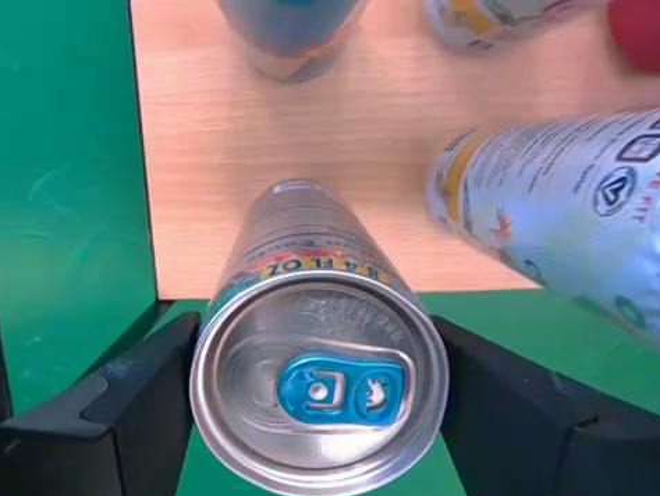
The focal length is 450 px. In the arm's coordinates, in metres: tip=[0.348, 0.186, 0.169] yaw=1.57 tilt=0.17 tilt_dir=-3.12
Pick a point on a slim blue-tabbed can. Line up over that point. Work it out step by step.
Slim blue-tabbed can: pixel (291, 32)
Where the gripper would land: (311, 333)
Error right in the picture ≈ -0.004 m
Error up in the picture ≈ 0.076 m
Picture right, in the arm's axes = (cos(yaw), sin(yaw)) = (cos(1.57), sin(1.57)) = (0.001, 1.000)
Picture up, in the arm's axes = (-sin(yaw), cos(yaw)) = (-1.000, 0.001)
Move = error right × picture right + error up × picture up = -0.004 × (0.001, 1.000) + 0.076 × (-1.000, 0.001) = (-0.076, -0.004) m
Target = tip + move = (0.348, 0.186) + (-0.076, -0.004) = (0.272, 0.182) m
Length of the move = √((-0.076)² + (-0.004)²) = 0.076 m
Lined up already (within 0.02 m)? 0.076 ≥ 0.02, so no
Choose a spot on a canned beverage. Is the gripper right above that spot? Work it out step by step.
Canned beverage: pixel (319, 385)
Where the gripper would land: (311, 333)
Error right in the picture ≈ 0.000 m
Error up in the picture ≈ -0.002 m
Picture right, in the arm's axes = (cos(yaw), sin(yaw)) = (cos(1.57), sin(1.57)) = (0.001, 1.000)
Picture up, in the arm's axes = (-sin(yaw), cos(yaw)) = (-1.000, 0.001)
Move = error right × picture right + error up × picture up = 0.000 × (0.001, 1.000) + (-0.002) × (-1.000, 0.001) = (0.002, 0.000) m
Target = tip + move = (0.348, 0.186) + (0.002, 0.000) = (0.350, 0.186) m
Length of the move = √(0.002² + 0.000²) = 0.002 m
Lined up (within 0.02 m)? 0.002 < 0.02, so yes
